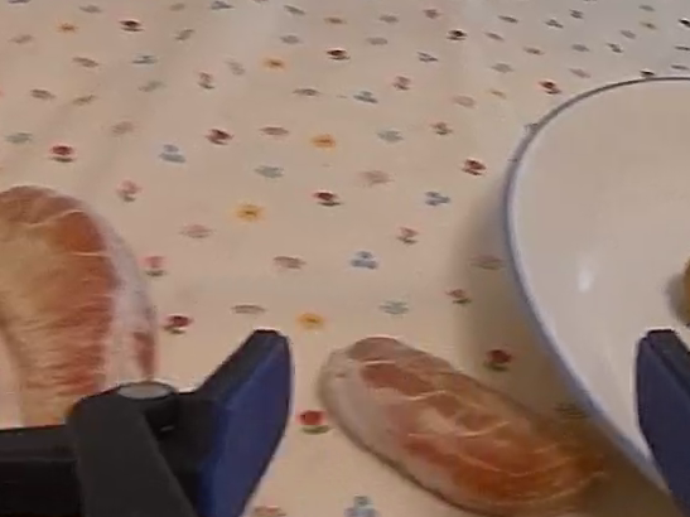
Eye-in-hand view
Prompt: how long the peeled segment at (459,428) in real life
Response: approximately 72 mm

Prompt: Checking: how far is the peeled segment at (459,428) from my camera right now?
Response: approximately 211 mm

